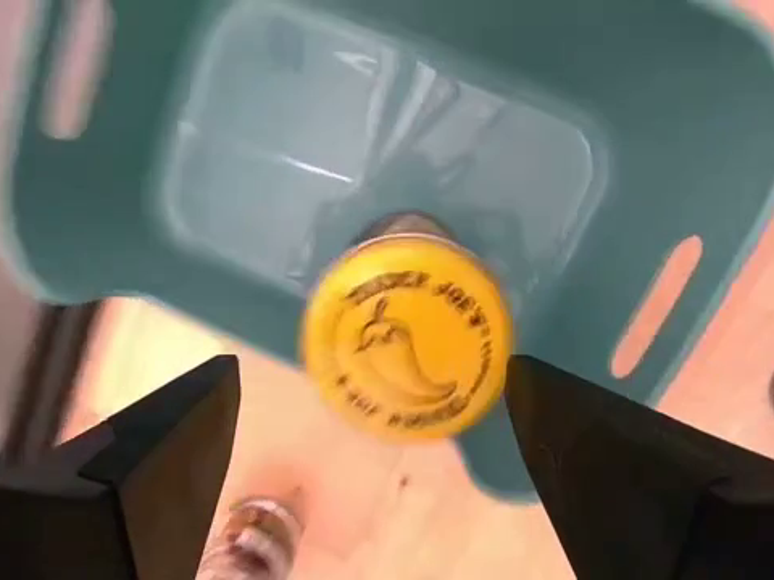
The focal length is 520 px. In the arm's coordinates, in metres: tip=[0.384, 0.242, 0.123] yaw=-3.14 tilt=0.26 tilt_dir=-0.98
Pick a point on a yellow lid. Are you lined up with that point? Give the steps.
Yellow lid: at (407, 327)
Where the gripper would land: (373, 375)
Gap right in the image: about 0.007 m
Gap up in the image: about 0.012 m
Image right, in the arm's axes = (cos(yaw), sin(yaw)) = (cos(-3.14), sin(-3.14)) = (-1.000, -0.002)
Image up, in the arm's axes = (-sin(yaw), cos(yaw)) = (0.002, -1.000)
Move = gap right * image right + gap up * image up = 0.007 * (-1.000, -0.002) + 0.012 * (0.002, -1.000) = (-0.007, -0.012) m
Target = tip + move = (0.384, 0.242) + (-0.007, -0.012) = (0.377, 0.230) m
Distance to move = sqrt((-0.007)^2 + (-0.012)^2) = 0.014 m
Lined up (within 0.02 m)? 0.014 < 0.02, so yes
